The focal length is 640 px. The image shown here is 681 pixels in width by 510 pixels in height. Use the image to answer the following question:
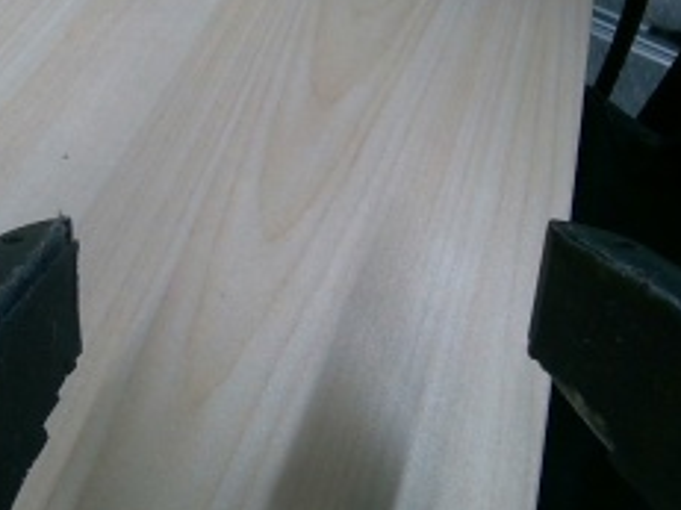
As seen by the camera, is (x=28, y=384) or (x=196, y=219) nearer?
(x=28, y=384)

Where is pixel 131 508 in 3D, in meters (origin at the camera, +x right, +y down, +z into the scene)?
(-0.036, 0.044, 0.109)

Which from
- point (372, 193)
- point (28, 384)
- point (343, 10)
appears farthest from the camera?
point (343, 10)

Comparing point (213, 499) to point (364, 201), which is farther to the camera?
point (364, 201)

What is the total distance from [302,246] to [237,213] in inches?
0.64

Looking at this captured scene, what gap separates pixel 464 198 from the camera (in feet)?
0.53

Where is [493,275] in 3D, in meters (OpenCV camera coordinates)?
(0.035, 0.005, 0.155)

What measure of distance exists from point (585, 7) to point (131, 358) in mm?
182

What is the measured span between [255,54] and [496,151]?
0.07 metres

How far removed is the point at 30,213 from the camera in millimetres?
126

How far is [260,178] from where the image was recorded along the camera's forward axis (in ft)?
0.48

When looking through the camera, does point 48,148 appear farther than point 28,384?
Yes

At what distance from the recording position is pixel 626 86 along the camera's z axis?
1.20 meters

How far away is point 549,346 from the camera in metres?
0.10

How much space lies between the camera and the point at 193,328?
12.7 cm

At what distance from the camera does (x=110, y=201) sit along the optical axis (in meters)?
0.13

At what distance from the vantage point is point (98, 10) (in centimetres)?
15.6

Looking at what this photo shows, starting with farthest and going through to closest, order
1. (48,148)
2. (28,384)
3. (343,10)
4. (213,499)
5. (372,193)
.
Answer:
(343,10)
(372,193)
(48,148)
(213,499)
(28,384)

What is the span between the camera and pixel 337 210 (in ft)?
0.49

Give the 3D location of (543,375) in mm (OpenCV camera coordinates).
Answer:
(43, 26, 147)

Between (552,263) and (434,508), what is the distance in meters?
0.06

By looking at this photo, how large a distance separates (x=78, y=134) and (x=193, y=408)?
6.7 cm
